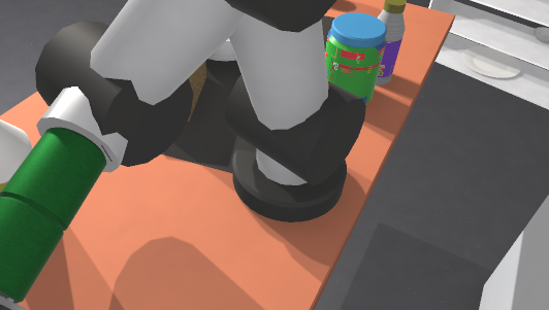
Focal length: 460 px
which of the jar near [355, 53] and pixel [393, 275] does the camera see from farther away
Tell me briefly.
Of the jar near [355, 53] and pixel [393, 275], the more remote from the camera is pixel [393, 275].
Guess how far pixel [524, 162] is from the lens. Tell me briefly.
Pixel [524, 162] lies at roughly 69.3 inches from the camera.
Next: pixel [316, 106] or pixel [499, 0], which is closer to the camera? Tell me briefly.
Comparing pixel [316, 106] and pixel [499, 0], the smaller distance from the camera belongs to pixel [316, 106].
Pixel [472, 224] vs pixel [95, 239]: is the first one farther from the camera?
Yep.
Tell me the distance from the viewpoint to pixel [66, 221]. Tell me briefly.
The estimated depth of pixel [66, 221] from the camera is 14.7 inches.
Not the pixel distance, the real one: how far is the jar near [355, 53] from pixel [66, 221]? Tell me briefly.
The jar near [355, 53] and pixel [66, 221] are 16.7 inches apart.
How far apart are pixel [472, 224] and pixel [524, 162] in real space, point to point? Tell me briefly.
Pixel [524, 162] lies at a distance from pixel [472, 224] of about 15.8 inches.
